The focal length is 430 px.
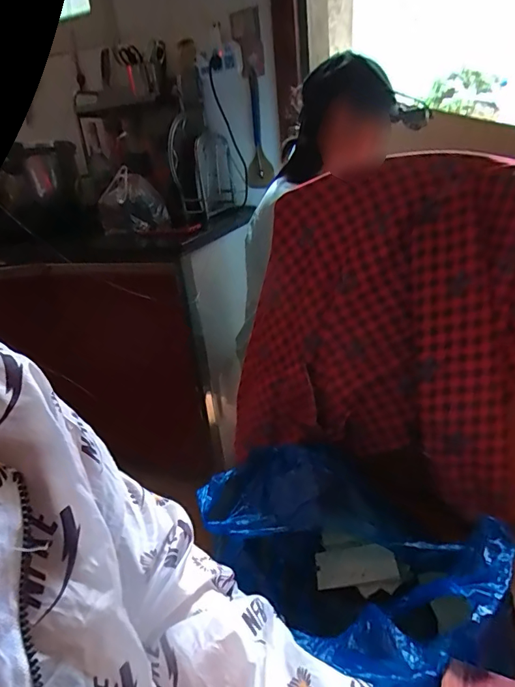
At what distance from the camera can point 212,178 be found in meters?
1.481

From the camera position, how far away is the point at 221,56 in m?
1.351

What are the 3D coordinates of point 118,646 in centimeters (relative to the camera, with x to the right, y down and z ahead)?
(-7.2, 15.7, 22.2)

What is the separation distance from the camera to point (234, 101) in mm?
1377

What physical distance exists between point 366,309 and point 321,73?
69.6 centimetres

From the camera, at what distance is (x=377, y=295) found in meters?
0.652

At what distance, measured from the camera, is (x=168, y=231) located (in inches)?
47.70

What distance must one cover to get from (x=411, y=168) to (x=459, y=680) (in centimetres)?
60.0

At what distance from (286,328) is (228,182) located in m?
0.919

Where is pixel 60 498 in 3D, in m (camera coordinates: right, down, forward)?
(-0.102, 0.080, 0.222)

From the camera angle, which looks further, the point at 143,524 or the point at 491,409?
the point at 491,409

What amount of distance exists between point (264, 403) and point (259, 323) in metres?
0.149

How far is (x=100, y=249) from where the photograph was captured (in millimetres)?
1315

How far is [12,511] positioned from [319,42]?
1.582 m

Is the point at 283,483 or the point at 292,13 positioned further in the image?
the point at 292,13

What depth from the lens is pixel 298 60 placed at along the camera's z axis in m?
1.304

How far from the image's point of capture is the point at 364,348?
667 millimetres

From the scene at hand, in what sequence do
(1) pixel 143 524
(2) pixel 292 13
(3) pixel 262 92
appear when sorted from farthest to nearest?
(3) pixel 262 92, (2) pixel 292 13, (1) pixel 143 524

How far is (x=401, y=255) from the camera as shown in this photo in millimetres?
636

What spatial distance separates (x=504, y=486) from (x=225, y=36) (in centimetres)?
144.8

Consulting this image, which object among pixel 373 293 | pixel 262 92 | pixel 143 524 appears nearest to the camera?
pixel 143 524

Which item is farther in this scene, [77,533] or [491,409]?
[491,409]

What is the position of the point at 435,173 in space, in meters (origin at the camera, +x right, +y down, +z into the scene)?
(0.260, -0.248, 0.628)
